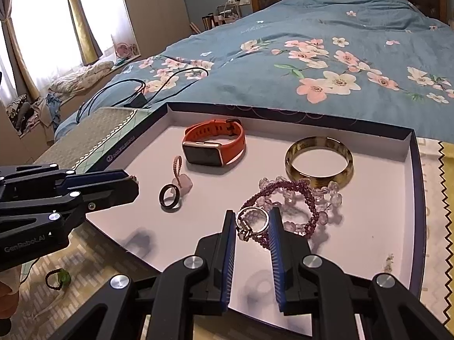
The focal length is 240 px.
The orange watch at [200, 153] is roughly 6 cm across.
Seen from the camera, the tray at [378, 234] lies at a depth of 15 cm.
